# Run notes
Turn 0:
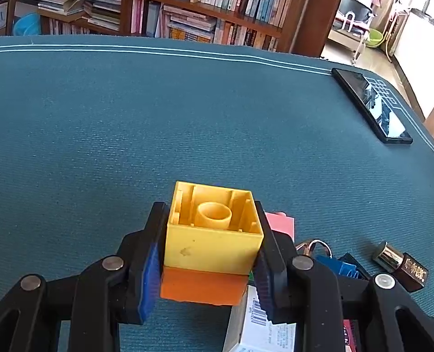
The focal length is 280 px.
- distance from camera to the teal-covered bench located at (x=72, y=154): 209 millimeters.
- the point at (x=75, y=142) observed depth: 217 millimeters.
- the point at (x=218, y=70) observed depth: 337 millimeters.
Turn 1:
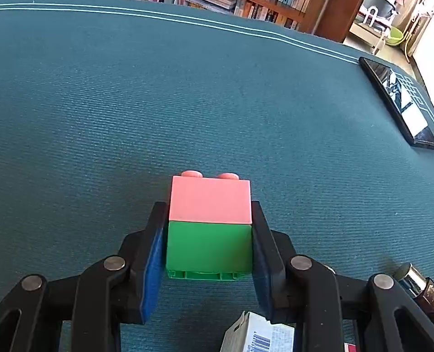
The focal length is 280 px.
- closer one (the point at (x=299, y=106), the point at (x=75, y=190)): The point at (x=75, y=190).
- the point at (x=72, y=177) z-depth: 152 millimeters.
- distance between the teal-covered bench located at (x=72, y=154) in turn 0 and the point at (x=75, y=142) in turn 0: 13 millimeters.
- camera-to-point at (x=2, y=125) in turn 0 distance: 206 millimeters.
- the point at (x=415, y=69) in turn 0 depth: 2651 millimeters.
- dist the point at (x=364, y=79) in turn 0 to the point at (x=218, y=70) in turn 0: 270 millimeters.
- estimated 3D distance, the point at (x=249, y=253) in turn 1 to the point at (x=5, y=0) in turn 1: 421 millimeters.
